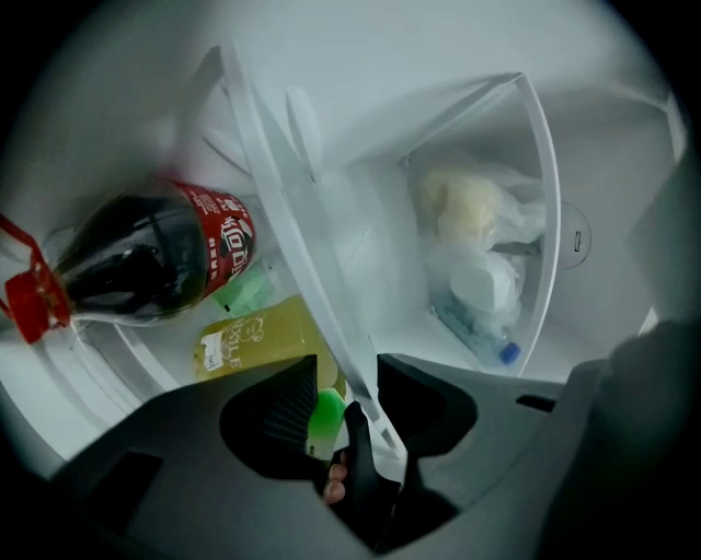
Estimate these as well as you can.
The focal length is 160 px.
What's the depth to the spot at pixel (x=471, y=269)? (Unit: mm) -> Close to 234 millimeters.
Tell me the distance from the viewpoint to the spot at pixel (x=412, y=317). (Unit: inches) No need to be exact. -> Maybe 17 inches.
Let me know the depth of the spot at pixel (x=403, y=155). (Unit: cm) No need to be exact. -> Approximately 28 centimeters.
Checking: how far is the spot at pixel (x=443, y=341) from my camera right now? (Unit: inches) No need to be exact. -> It's roughly 13 inches from the lens.
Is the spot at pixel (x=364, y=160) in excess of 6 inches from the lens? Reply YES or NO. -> YES
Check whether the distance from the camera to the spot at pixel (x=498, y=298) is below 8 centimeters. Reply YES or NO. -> NO
